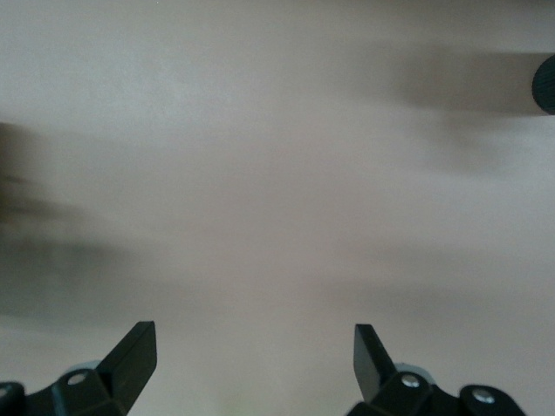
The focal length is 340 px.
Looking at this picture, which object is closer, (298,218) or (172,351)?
(298,218)

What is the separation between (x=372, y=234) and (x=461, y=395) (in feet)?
1.651

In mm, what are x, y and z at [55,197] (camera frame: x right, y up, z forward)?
(-397, 19, 603)

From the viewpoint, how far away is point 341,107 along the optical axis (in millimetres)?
558

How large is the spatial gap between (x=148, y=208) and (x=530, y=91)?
669 mm

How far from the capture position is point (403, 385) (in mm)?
103

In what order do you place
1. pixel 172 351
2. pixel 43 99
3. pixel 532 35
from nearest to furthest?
1. pixel 532 35
2. pixel 43 99
3. pixel 172 351

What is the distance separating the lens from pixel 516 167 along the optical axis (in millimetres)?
561

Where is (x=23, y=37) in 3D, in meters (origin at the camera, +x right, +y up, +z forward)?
(-0.420, 0.281, 0.560)

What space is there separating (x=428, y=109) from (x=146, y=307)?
610 millimetres

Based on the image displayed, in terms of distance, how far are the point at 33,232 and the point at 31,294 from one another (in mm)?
122

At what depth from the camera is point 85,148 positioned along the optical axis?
586mm

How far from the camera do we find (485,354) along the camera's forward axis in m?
0.619

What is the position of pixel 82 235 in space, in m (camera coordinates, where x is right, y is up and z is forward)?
(-0.355, -0.051, 0.613)

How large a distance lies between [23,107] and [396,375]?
704 millimetres

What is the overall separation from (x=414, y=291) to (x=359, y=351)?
0.502 metres

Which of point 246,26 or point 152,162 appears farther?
point 152,162

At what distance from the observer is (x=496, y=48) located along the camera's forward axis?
0.531 meters

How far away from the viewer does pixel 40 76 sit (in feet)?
1.865

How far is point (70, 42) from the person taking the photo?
0.558 metres

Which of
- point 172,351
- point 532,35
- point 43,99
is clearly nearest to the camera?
point 532,35

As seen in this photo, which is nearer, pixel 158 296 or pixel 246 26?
pixel 246 26

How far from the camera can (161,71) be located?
0.560 metres
